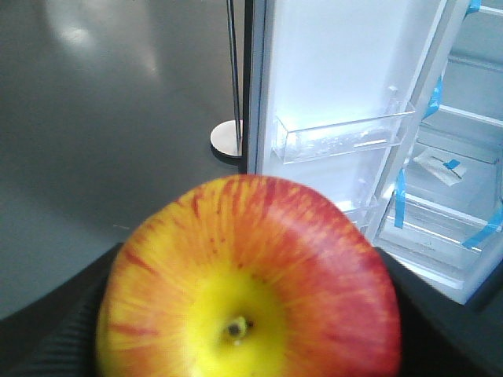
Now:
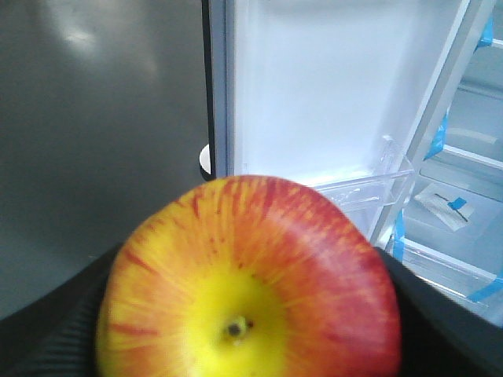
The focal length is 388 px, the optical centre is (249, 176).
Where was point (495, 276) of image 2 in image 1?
[487, 223]
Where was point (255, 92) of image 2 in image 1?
[286, 42]
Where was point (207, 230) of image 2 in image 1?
moved
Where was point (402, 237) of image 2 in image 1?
[403, 192]
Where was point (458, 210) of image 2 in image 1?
[453, 169]
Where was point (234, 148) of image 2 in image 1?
[268, 92]
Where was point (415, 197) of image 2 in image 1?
[414, 159]
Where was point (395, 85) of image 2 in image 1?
[400, 39]
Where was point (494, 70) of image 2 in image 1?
[482, 42]
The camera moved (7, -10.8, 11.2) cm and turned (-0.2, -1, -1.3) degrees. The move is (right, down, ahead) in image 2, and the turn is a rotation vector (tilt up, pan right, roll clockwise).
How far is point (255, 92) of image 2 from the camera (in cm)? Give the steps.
Match in image 1: (286, 42)
Lens distortion: small
Corrected for the turn = (286, 42) rotated by (0.2, 1, 1.3) degrees = (296, 41)
Shift in y = 41 - 92 = -51 px
Pixels from centre = 41 - 176 = -135 px
Depth = (focal length · move down - pixels from centre · move ahead) / shift = (388 · (-10.8) - (-135) · 11.2) / (-51) = (-4190.4 - (-1512)) / (-51) = -2678.4 / (-51) = 52.5 cm
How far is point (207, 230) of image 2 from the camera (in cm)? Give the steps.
Match in image 1: it moved, so can't triangulate
Estimated depth ≈ 9.0 cm
